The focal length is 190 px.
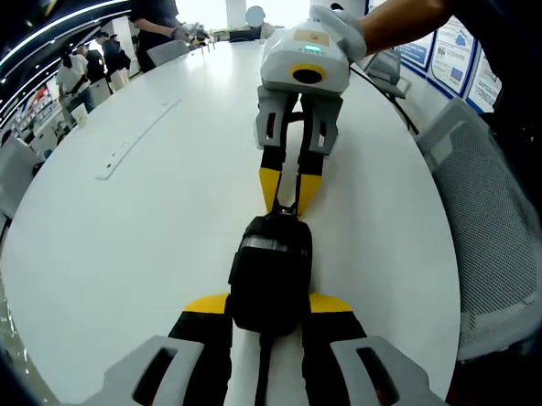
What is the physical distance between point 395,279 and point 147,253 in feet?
0.951

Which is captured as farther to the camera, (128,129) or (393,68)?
(393,68)

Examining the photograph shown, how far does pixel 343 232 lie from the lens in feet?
0.688

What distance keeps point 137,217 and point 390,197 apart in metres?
0.354

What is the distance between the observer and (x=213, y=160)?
0.275 metres

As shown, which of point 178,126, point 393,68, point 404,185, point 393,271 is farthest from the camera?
point 393,68

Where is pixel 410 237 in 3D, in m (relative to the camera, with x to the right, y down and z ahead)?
(0.185, 0.045, 0.204)

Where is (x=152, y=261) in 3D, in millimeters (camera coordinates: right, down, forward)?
(-137, 67, 184)

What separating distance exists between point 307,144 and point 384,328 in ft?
0.706

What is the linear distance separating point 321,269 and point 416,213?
6.78 inches

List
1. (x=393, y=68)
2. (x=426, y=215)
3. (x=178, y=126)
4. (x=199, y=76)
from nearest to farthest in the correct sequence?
(x=426, y=215) < (x=178, y=126) < (x=199, y=76) < (x=393, y=68)

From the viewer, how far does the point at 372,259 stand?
0.191 metres

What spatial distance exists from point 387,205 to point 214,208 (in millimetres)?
229

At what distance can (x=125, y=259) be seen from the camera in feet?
0.598

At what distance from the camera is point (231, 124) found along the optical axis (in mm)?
333

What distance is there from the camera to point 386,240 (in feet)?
0.664

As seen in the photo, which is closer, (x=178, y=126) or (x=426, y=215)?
(x=426, y=215)

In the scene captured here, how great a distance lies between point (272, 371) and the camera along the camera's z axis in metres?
0.120

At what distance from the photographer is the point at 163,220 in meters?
0.215

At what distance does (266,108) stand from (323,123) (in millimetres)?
59

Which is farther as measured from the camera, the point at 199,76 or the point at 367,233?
the point at 199,76

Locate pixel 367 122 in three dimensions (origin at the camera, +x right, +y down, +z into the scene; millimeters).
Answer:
(209, -177, 355)

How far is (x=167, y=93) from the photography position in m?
0.479
